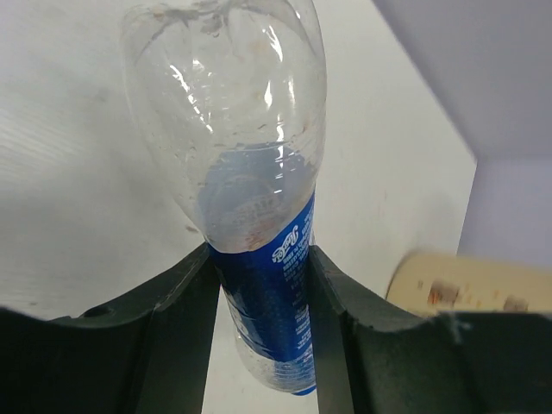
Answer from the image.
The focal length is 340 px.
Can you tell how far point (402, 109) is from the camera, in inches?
21.3 in from the camera.
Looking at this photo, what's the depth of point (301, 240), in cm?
I'd say 13.0 cm.
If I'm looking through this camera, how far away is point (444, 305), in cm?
That's 49.5 cm.
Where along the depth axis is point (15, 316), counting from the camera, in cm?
It's 3.4 cm away.
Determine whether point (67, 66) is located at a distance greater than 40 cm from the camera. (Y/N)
N
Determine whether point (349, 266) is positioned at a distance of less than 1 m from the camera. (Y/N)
Y
